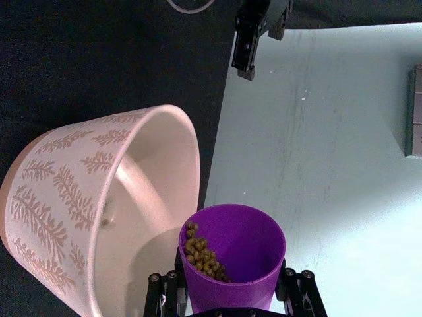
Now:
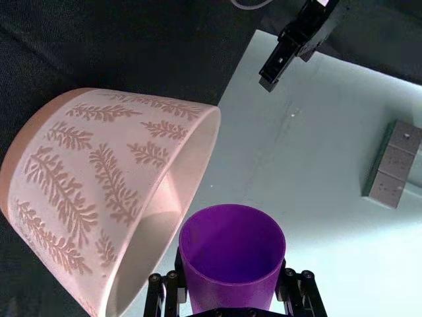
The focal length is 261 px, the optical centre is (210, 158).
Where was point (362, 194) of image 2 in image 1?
[405, 153]
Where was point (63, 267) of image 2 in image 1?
[58, 288]
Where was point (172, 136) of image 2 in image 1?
[117, 140]
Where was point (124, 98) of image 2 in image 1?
[84, 124]
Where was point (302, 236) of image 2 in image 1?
[353, 216]
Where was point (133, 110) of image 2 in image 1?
[87, 131]
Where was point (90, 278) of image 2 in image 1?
[76, 289]
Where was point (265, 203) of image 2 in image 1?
[303, 194]
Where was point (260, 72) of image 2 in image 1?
[233, 65]
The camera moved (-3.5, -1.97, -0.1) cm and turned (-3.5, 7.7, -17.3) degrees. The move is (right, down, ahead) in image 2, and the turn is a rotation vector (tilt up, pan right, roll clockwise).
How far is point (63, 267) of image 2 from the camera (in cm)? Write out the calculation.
Same point in image 1: (58, 288)
Lens distortion: small
With the camera's turn undone = (58, 288) rotated by (3.5, -7.7, 17.3) degrees = (-22, 221)
Parallax in x = -22 - 63 = -85 px
Pixels from centre = -22 - 210 = -232 px
Depth = (focal length · move right - pixels from centre · move ahead) / parallax = (261 · (-3.5) - (-232) · (-0.1)) / (-85) = (-913.5 - 23.2) / (-85) = -936.7 / (-85) = 11.0 cm
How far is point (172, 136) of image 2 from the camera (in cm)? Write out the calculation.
Same point in image 1: (117, 140)
Lens distortion: small
With the camera's turn undone = (117, 140) rotated by (3.5, -7.7, 17.3) degrees = (88, 88)
Parallax in x = 88 - 172 = -84 px
Pixels from centre = 88 - 210 = -122 px
Depth = (focal length · move right - pixels from centre · move ahead) / parallax = (261 · (-3.5) - (-122) · (-0.1)) / (-84) = (-913.5 - 12.2) / (-84) = -925.7 / (-84) = 11.0 cm
